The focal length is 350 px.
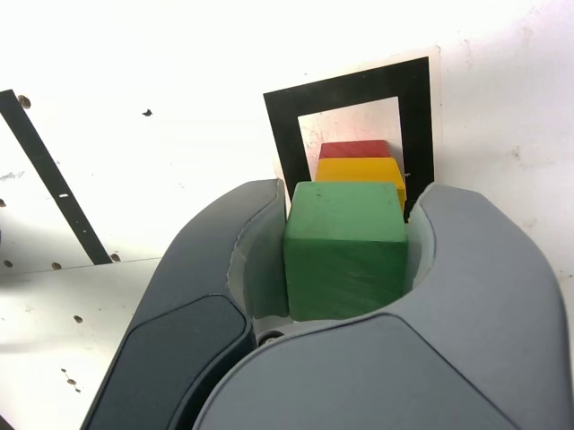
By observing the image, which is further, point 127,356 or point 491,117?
point 491,117

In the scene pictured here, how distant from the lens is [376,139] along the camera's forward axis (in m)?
0.221

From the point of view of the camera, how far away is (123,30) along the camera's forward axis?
21.1cm

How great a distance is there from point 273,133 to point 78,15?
0.138 metres

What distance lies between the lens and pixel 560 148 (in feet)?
0.683

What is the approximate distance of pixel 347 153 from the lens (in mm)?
215

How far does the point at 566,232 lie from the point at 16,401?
0.624m

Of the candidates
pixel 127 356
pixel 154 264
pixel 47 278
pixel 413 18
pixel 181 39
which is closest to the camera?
pixel 127 356

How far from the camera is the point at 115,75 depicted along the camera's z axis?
225 millimetres

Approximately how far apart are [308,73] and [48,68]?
171 millimetres

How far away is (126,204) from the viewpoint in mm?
273

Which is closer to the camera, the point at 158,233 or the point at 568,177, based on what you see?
the point at 568,177

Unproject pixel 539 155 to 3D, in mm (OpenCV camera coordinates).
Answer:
(156, -37, 212)

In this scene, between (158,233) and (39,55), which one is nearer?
(39,55)

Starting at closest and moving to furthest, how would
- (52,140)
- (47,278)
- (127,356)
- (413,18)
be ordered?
1. (127,356)
2. (413,18)
3. (52,140)
4. (47,278)

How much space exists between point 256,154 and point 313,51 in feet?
0.242

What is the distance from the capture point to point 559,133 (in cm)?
20.4

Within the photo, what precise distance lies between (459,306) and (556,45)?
0.647 feet

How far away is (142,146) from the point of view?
247mm

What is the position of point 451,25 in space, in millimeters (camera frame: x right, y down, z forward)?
(90, -102, 186)

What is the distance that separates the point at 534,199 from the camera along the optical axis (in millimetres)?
226

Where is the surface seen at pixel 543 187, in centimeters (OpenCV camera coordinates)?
(16.6, -1.8, 22.1)

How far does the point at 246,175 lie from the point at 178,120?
0.058 metres
